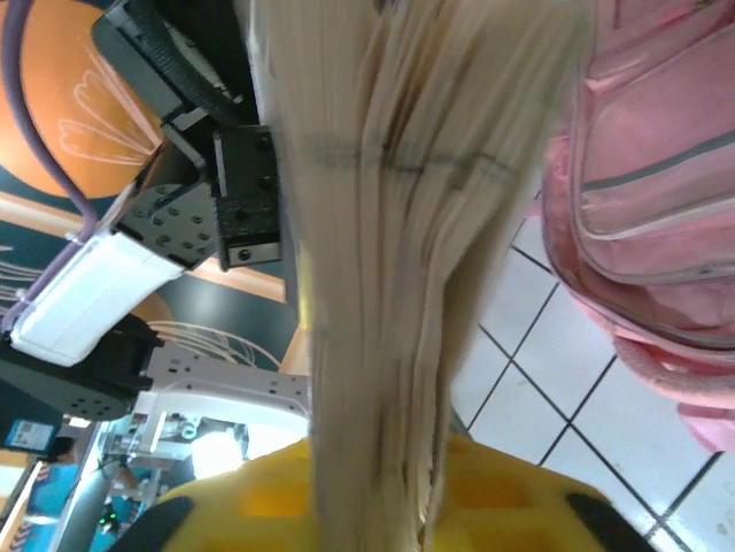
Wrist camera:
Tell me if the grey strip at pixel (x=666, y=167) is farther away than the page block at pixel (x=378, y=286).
yes
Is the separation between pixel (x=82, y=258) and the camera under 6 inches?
no
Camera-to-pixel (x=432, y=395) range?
2.5 inches
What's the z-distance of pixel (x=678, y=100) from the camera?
12.8 inches
